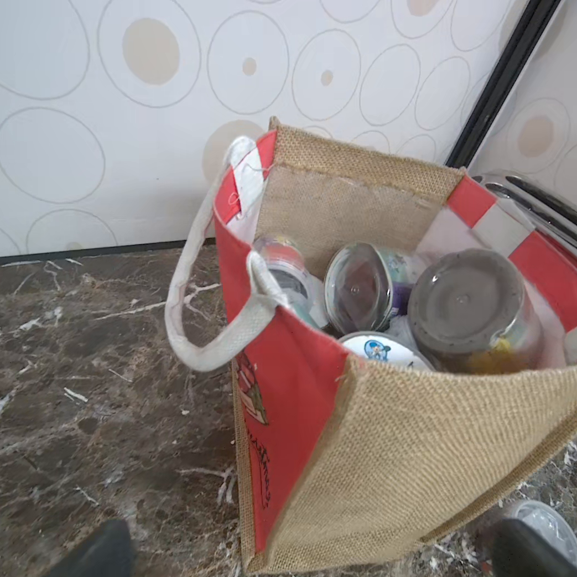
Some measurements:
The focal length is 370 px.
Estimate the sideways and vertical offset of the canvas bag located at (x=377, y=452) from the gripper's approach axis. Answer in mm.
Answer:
The gripper should go 34 mm to the right and 54 mm down.
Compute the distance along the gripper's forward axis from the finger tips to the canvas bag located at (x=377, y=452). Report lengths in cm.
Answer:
8.6 cm ahead.
